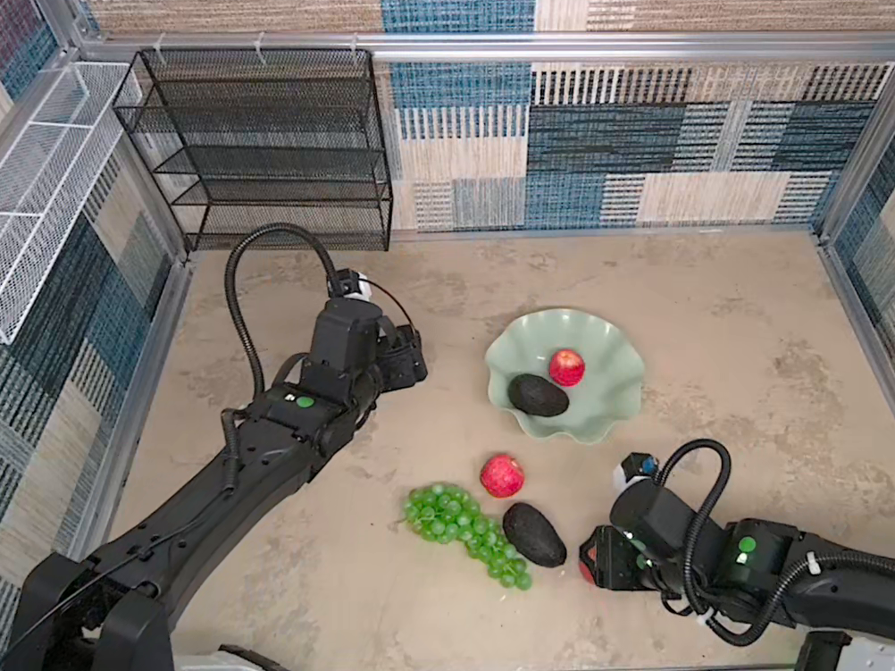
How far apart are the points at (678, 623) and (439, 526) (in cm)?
31.1
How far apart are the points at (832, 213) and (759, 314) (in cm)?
27.2
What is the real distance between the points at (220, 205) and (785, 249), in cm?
101.0
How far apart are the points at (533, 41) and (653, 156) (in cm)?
31.3
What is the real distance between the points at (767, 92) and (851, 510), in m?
0.629
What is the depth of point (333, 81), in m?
1.024
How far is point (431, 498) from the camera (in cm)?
88.3
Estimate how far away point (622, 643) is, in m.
0.804
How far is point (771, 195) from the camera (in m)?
1.222
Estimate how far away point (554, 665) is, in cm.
79.3
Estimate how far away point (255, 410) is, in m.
0.593
